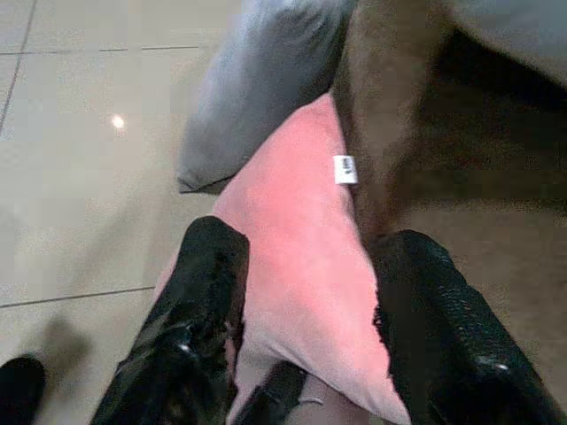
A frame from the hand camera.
How far should the jaws open to grab the small white tag? I need it in centimeters.
-> 1.8 cm
Along the viewing direction, how far away is the small white tag?
a: 44.4 cm
b: 29.8 cm
-> b
